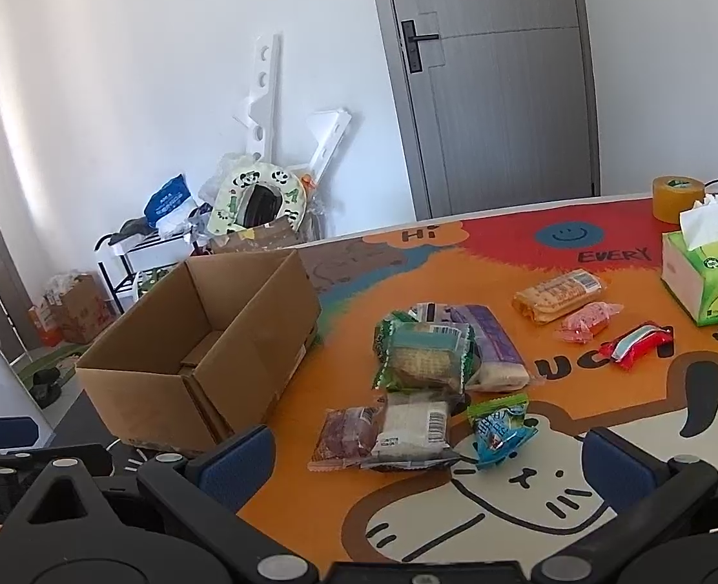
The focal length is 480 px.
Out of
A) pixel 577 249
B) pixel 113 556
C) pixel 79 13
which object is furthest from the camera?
pixel 79 13

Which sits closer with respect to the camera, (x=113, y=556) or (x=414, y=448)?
(x=113, y=556)

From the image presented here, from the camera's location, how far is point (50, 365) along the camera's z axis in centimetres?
227.8

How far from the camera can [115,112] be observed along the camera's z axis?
2088 mm

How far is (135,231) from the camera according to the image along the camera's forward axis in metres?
2.228

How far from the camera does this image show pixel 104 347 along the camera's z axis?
41.5 cm

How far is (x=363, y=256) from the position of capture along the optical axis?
0.689m

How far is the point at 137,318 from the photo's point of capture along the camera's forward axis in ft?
1.516

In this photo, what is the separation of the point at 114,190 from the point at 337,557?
249.1 cm

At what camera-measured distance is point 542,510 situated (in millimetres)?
271

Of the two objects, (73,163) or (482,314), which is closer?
(482,314)

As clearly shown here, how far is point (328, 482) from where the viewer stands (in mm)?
339

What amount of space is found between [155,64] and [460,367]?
2227mm

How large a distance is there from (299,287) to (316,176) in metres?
1.583

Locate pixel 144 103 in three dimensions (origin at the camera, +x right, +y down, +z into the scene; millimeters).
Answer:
(-1060, -906, 2057)

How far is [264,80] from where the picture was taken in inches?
75.83

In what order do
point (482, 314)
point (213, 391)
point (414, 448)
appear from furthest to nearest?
point (482, 314) > point (213, 391) > point (414, 448)

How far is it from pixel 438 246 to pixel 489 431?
0.380m

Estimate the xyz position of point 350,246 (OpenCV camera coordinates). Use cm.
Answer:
(-1.3, -6.9, 73.3)

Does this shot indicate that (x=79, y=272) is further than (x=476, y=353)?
Yes

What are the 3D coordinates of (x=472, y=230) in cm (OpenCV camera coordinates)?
(16.3, -9.0, 68.4)

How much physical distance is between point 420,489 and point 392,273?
342 millimetres

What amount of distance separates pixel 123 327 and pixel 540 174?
1.990m
